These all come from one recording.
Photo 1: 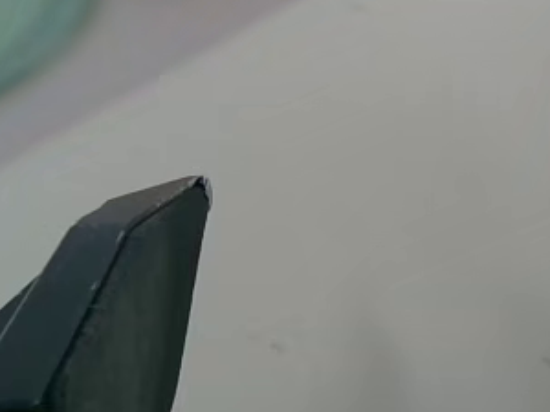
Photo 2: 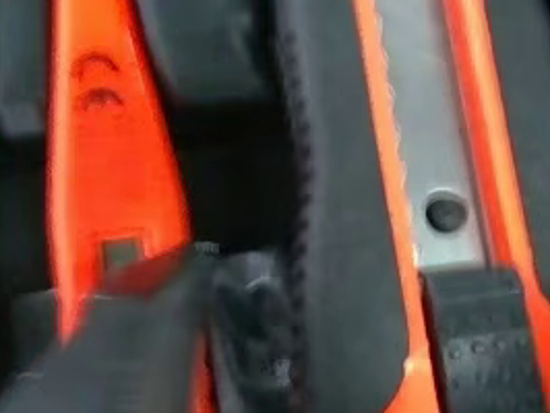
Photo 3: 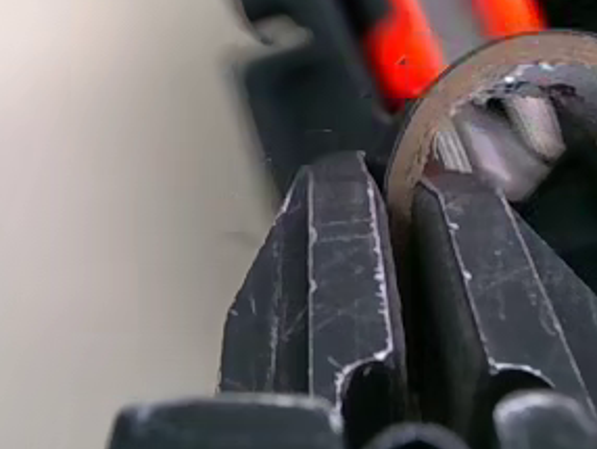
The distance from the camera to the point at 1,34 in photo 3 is 18 centimeters.
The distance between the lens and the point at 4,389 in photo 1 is 6 centimeters.
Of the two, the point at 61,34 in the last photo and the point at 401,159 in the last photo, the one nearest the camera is the point at 401,159 in the last photo.
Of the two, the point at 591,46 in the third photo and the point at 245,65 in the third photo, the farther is the point at 245,65 in the third photo.
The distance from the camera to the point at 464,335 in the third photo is 7 centimeters.
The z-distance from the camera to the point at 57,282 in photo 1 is 7 centimeters.
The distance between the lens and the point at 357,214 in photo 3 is 8 centimeters.
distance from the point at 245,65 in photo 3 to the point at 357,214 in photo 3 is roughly 6 centimeters
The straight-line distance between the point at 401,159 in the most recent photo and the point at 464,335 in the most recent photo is 3 centimeters.
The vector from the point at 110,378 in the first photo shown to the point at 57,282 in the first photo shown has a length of 1 centimeter.
